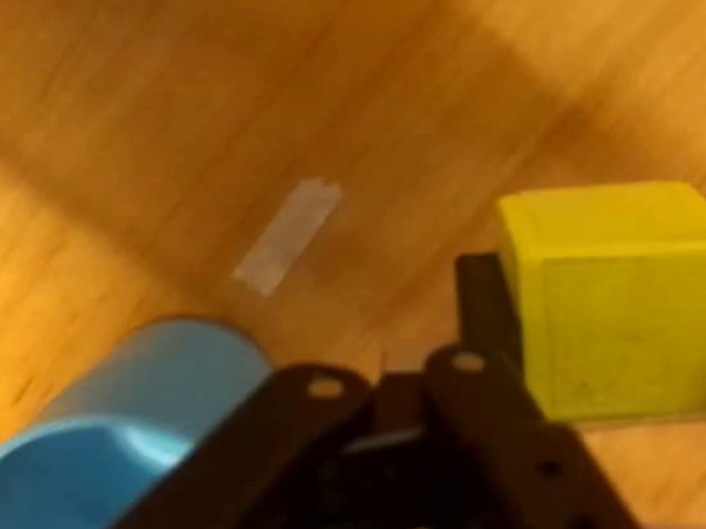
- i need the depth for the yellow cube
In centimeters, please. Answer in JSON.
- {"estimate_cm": 14.3}
